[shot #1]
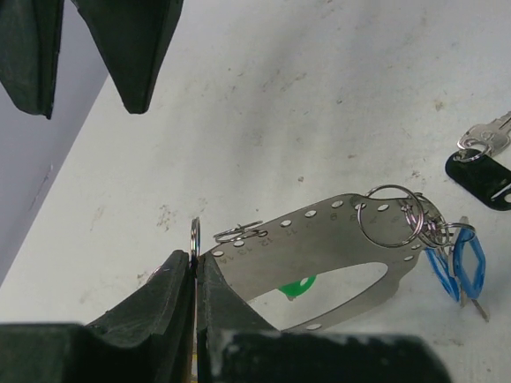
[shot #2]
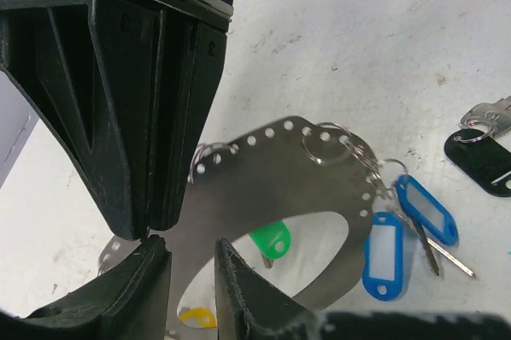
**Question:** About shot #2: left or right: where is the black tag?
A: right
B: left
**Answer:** A

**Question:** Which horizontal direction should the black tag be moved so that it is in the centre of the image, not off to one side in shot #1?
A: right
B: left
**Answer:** B

